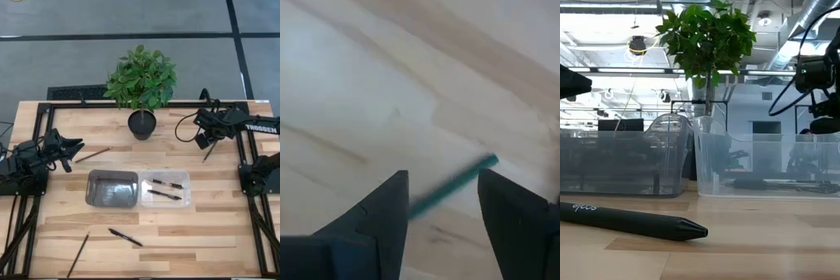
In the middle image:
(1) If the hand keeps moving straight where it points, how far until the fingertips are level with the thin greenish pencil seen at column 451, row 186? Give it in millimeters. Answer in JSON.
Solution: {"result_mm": 55}
